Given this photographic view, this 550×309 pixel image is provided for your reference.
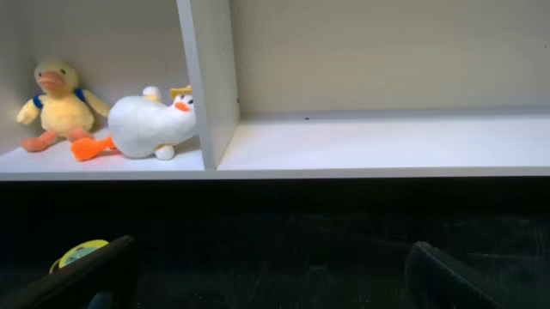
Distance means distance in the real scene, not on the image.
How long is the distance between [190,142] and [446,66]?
1.319 ft

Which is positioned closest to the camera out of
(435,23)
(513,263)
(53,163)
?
(513,263)

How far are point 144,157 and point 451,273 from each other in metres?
0.340

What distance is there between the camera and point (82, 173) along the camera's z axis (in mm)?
323

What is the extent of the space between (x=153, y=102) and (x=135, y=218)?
0.163 metres

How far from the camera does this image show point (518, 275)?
0.890 ft

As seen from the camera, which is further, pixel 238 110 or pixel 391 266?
pixel 238 110

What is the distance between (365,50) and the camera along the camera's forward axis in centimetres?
42.4

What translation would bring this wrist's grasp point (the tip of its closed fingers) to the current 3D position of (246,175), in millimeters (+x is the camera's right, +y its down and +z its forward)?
(-31, -10, 216)

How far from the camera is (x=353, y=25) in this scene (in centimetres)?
41.0

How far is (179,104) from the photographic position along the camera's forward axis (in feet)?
1.062

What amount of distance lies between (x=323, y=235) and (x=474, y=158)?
7.56 inches

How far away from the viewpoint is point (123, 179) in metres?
0.324

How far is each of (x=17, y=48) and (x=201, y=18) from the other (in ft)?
1.034

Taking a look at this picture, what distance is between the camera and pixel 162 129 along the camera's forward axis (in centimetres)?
32.2

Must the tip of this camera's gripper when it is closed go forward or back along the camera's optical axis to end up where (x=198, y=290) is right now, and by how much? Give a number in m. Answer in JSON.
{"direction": "forward", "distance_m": 0.178}

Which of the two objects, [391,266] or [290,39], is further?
[290,39]

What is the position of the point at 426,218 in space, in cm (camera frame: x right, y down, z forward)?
(18.8, 7.5, 34.4)

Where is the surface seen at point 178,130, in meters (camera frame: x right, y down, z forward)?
(-0.110, -0.031, 0.327)

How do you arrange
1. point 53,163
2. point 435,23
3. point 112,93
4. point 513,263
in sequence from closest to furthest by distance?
point 513,263 < point 53,163 < point 435,23 < point 112,93

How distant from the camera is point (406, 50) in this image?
1.390 ft

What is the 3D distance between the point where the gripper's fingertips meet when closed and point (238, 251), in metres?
0.237

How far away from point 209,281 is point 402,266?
19.8 centimetres

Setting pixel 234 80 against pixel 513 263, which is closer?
pixel 513 263

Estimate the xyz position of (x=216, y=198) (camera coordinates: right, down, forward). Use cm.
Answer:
(-8.2, 6.0, 41.0)

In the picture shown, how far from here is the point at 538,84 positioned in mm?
443

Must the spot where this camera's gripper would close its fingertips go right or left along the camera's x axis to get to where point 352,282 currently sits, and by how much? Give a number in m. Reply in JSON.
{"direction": "right", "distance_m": 0.077}
